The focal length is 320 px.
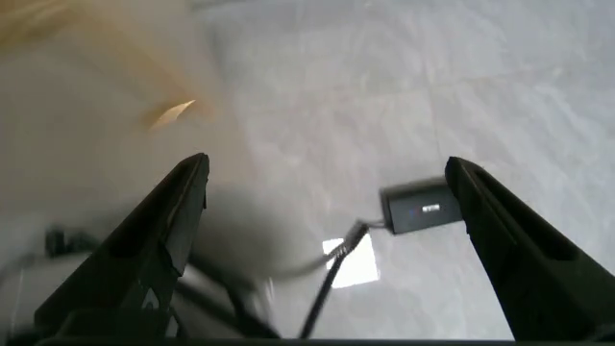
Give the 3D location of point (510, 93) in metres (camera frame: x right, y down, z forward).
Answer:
(0.519, -0.196, 0.791)

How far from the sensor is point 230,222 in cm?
76.1

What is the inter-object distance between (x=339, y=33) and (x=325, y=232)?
49.2 cm

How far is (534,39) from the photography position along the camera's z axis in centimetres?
79.9

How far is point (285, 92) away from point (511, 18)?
0.610 meters

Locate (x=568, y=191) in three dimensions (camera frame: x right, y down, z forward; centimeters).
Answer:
(66.0, 5.3, 78.3)

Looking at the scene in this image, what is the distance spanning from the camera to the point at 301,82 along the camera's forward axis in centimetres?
77.0

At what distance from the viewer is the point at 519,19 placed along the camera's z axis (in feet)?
2.624

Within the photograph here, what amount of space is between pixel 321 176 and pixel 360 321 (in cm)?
37.1

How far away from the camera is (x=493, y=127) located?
2.581 ft

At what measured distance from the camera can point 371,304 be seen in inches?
30.41

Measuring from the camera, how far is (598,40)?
799mm

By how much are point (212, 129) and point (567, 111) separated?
2.914ft

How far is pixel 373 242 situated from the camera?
2.540 ft

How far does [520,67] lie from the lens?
0.794 meters

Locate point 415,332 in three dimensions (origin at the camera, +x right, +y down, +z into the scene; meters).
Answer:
(0.272, 0.399, 0.773)

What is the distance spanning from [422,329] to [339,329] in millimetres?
205

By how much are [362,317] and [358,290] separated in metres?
0.067
